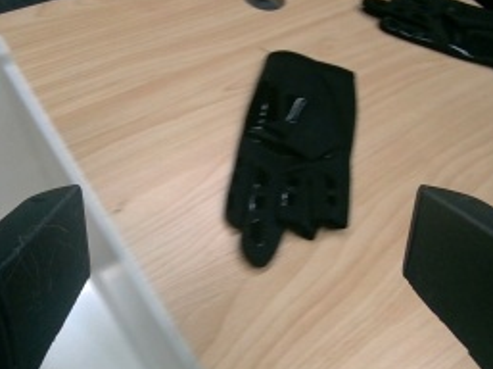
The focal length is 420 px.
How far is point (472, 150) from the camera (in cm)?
39.2
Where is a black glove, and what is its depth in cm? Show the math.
Position in the image: (290, 189)
Endpoints: (238, 156), (347, 164)
Size in pixels = √((347 − 238)² + (164 − 156)²) = 109 px
Physical size ≈ 9.1 cm
Depth = focal length × physical size / size in pixels = 420 × 9.1 / 109 = 35.1 cm
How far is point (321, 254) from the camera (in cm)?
31.6
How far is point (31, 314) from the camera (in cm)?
7.5
